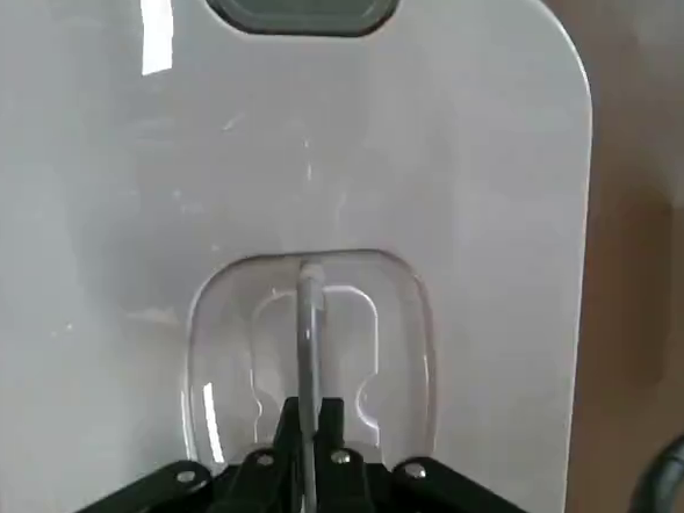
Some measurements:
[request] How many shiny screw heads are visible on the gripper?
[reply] Four screw heads
[request] What is the depth value of the point at 383,349?
[reply] The depth is 17.2 cm.
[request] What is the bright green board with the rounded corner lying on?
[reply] The board is whitish-grey, not bright green, and it lies on a brown surface.
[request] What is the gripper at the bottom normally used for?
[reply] It is used for grasping and holding objects.
[request] What's the distance from my viewpoint to the thin upright handle near 308,326?
[reply] Its depth is about 15.5 cm.
